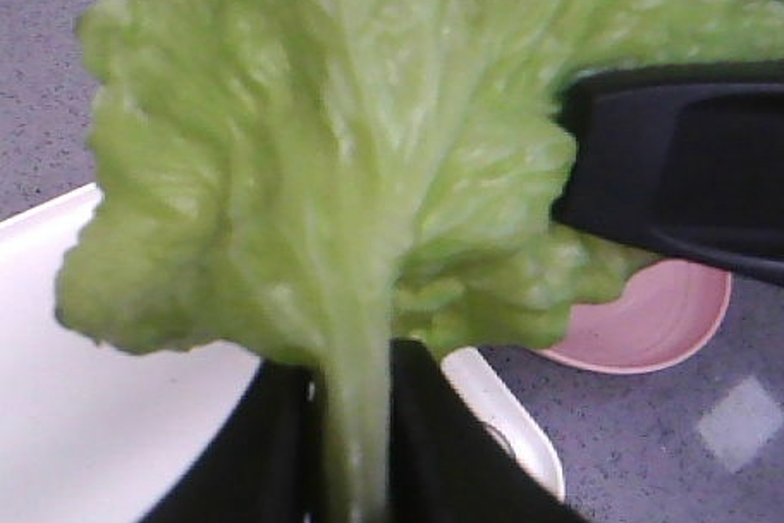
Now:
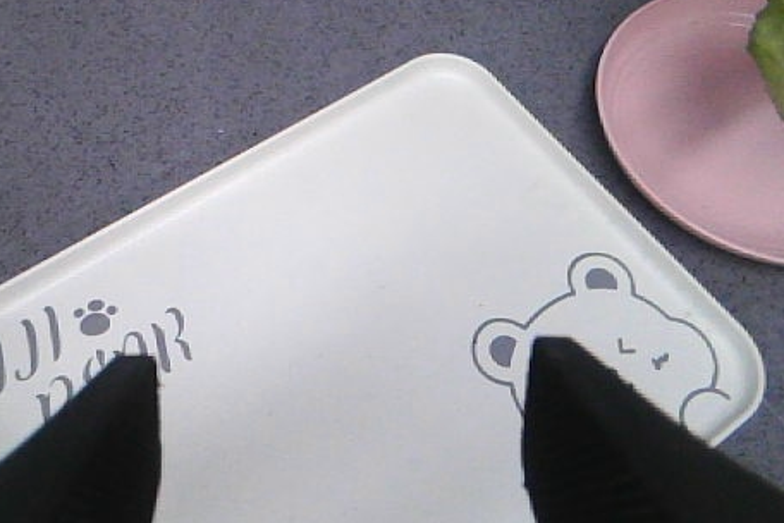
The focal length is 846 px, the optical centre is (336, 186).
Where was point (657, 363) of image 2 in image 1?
hidden
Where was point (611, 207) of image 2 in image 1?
hidden
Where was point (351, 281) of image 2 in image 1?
[136, 373]
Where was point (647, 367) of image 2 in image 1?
hidden
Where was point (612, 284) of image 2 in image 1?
hidden
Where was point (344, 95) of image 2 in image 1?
hidden
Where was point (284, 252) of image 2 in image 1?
[59, 335]
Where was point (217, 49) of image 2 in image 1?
[2, 87]
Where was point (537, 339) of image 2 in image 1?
on the gripper
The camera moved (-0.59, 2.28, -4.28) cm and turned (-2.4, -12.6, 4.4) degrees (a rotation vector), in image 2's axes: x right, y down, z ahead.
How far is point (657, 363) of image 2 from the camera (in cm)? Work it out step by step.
In image 1: hidden, so can't triangulate
Depth by eye ≈ 42.8 cm
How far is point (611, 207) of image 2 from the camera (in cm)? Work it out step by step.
In image 1: hidden, so can't triangulate
Depth by eye ≈ 46.7 cm
